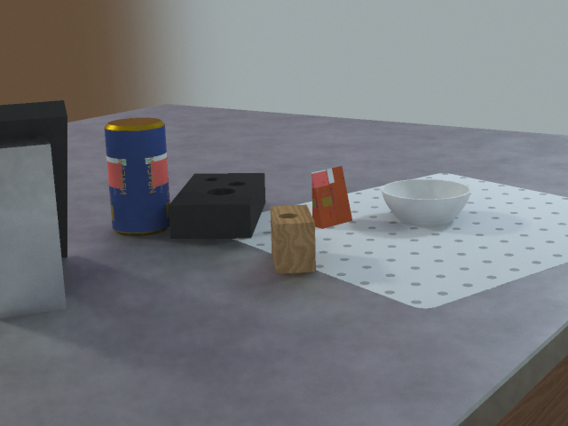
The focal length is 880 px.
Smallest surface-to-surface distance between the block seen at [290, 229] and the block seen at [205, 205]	5.6 centimeters
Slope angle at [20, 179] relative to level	90 degrees
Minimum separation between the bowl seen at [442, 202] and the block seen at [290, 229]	12.3 centimeters
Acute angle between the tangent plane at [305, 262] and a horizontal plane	90 degrees
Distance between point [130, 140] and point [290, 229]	22.5 centimeters
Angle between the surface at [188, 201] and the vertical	88 degrees
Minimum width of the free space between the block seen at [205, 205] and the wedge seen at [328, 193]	6.3 centimeters
